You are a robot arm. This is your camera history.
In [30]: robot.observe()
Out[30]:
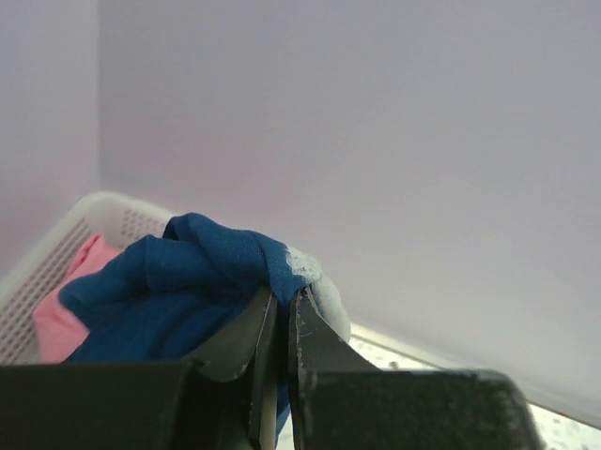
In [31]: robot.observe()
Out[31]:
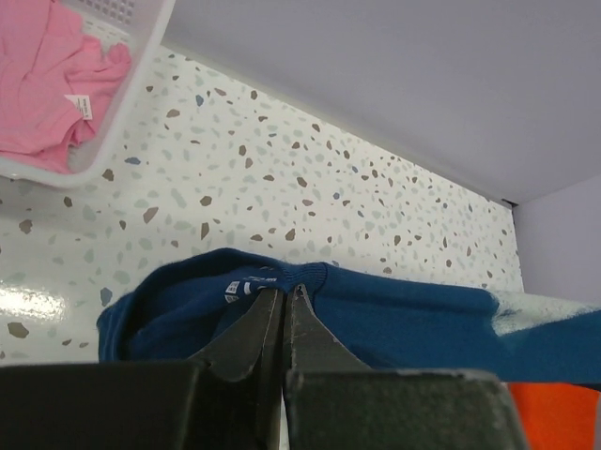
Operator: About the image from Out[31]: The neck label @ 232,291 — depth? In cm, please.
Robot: 15
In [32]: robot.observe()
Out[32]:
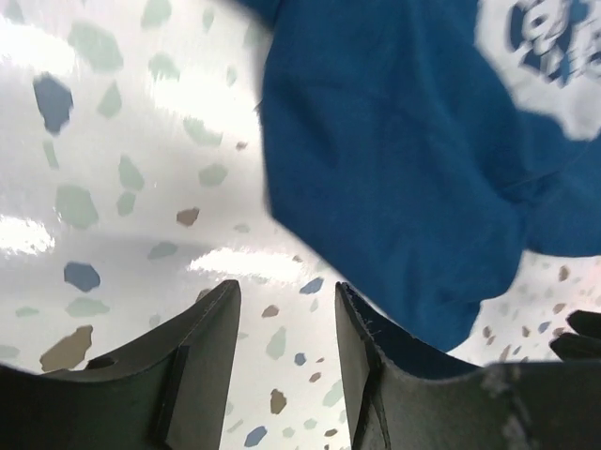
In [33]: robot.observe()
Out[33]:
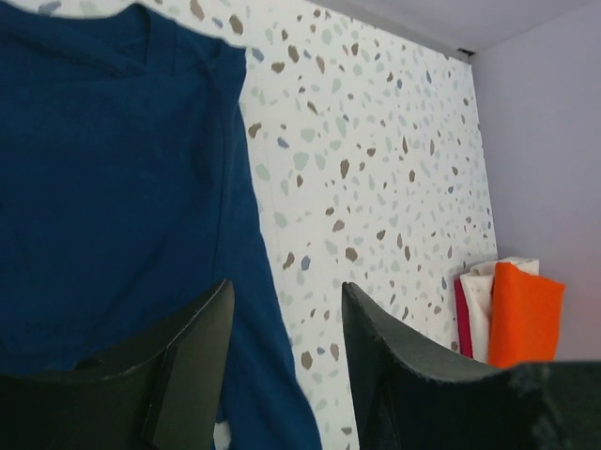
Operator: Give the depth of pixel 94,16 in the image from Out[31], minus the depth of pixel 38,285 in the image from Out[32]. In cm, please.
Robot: 37
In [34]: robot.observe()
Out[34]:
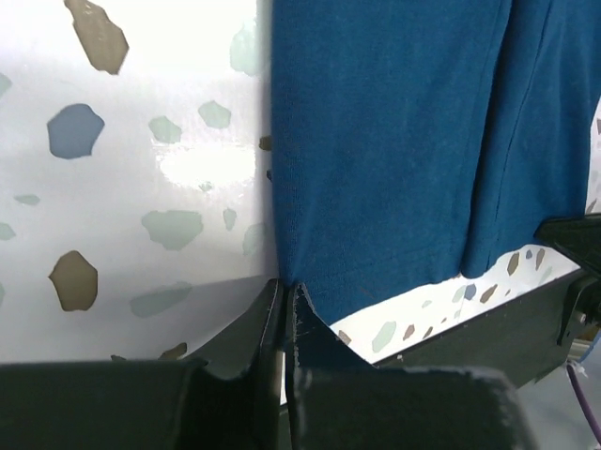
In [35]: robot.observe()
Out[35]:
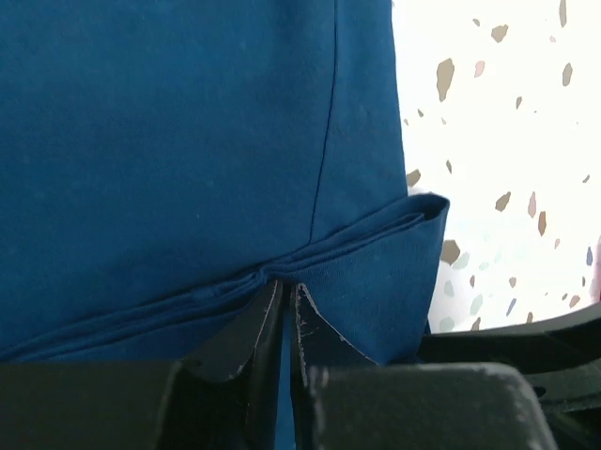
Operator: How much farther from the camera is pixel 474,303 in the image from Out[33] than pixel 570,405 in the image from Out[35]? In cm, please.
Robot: 42
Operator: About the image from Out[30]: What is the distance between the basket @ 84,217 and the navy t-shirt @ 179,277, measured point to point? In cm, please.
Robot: 40
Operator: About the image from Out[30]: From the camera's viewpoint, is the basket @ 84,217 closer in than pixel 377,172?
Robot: No.
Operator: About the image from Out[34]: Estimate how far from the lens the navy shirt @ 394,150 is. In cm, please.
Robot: 16
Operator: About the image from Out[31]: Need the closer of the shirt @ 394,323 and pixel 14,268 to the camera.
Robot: shirt @ 394,323
